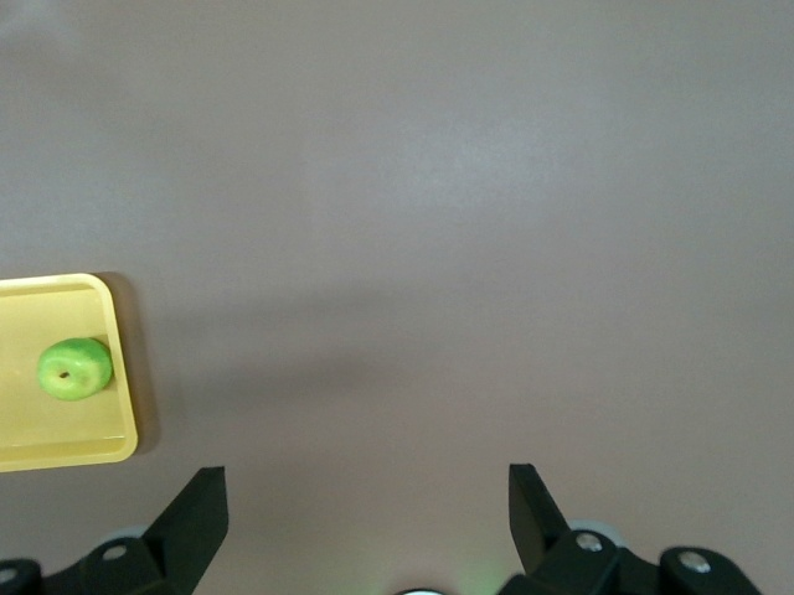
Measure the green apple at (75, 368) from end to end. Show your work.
Real size: about 7.7 cm
Endpoints: (75, 339), (75, 399)
Apparent size = 399 - 339 = 60 px
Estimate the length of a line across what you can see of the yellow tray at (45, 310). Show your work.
Real size: about 26.4 cm
Endpoints: (53, 275), (70, 465)
Apparent size = sqrt((70 - 53)^2 + (465 - 275)^2) = 191 px
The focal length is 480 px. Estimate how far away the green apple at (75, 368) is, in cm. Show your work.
Depth = focal length * real size / apparent size = 480 * 7.7 / 60 = 61.6 cm
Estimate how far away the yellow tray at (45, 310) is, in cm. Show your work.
Depth = focal length * real size / apparent size = 480 * 26.4 / 191 = 66.3 cm
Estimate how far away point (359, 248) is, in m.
0.642
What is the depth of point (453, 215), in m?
0.635
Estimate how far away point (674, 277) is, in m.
0.646
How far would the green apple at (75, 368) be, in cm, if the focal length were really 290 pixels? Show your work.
Depth = focal length * real size / apparent size = 290 * 7.7 / 60 = 37.2 cm
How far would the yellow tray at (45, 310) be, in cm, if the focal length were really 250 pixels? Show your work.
Depth = focal length * real size / apparent size = 250 * 26.4 / 191 = 34.6 cm
